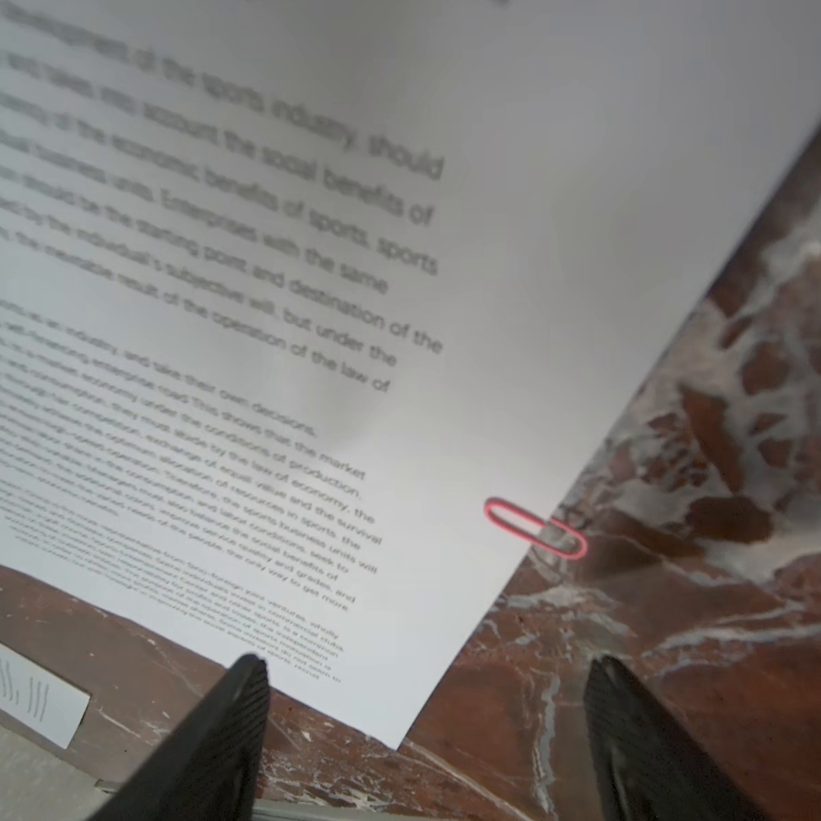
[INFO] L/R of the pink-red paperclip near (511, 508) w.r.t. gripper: Right.
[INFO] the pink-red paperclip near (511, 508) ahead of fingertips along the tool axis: 2 centimetres.
